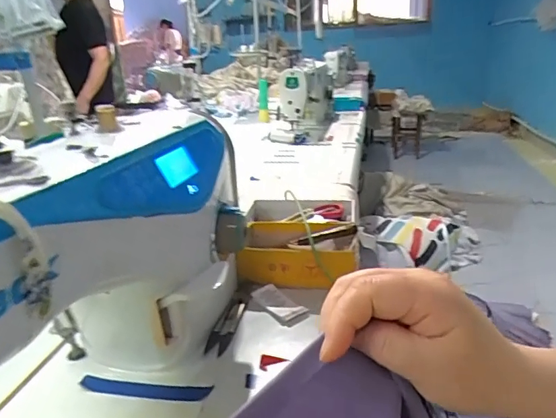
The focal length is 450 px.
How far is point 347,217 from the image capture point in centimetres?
67.2

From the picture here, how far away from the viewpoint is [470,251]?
2.199m

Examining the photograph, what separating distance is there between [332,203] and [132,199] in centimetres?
40.2

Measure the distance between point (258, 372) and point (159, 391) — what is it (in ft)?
0.297

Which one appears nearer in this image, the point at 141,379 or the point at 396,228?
the point at 141,379

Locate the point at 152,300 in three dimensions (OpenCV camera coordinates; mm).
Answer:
(-107, 78, 386)

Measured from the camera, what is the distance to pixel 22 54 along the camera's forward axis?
64.3 cm

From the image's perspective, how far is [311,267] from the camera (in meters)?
0.531

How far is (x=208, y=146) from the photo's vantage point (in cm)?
45.1

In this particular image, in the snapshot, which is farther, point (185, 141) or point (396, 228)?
point (396, 228)

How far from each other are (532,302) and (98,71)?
2205 millimetres

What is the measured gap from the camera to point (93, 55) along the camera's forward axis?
218.6 cm

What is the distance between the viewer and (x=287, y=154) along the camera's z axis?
4.167ft

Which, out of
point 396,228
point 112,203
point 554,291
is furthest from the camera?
point 554,291

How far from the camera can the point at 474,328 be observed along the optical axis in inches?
9.08

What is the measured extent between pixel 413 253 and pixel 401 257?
53mm

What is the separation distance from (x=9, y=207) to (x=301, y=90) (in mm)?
1252

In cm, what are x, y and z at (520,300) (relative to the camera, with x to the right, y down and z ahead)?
(97.0, 36.5, 180.2)

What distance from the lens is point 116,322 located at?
43.8cm

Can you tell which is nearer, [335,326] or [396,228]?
[335,326]

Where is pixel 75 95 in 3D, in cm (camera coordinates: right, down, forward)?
(-106.3, -59.4, 236.1)

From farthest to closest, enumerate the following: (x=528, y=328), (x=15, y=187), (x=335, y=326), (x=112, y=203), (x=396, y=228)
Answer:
(x=396, y=228)
(x=528, y=328)
(x=112, y=203)
(x=15, y=187)
(x=335, y=326)

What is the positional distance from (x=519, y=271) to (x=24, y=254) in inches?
86.97
